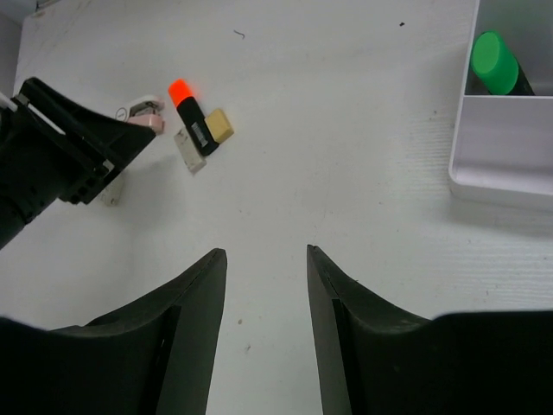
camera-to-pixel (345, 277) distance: 0.106 m
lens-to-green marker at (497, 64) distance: 0.179 m
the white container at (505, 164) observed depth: 0.259 m
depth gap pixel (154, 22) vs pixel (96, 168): 0.181 m
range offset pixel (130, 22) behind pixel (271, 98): 0.127 m
